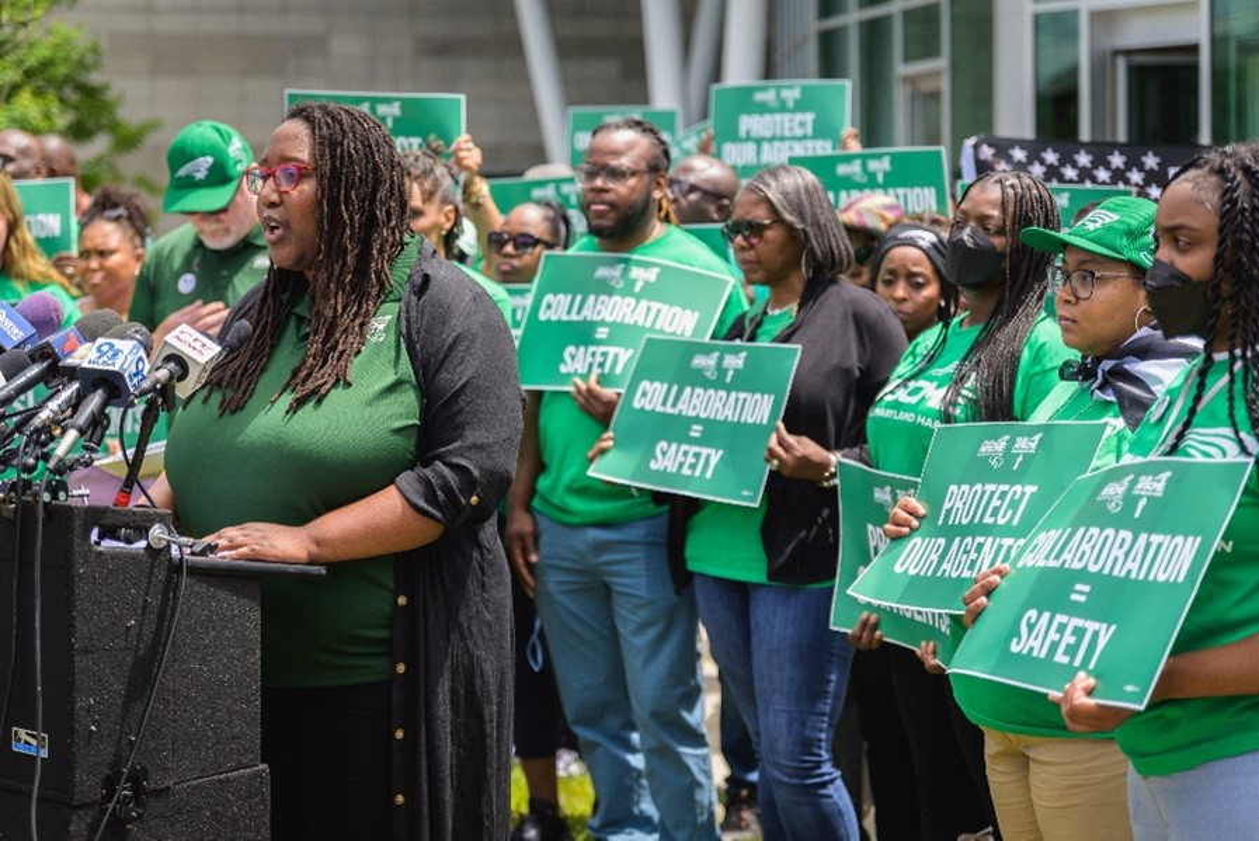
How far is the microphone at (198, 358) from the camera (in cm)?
383.0
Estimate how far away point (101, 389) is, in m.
3.557
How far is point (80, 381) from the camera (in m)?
3.508
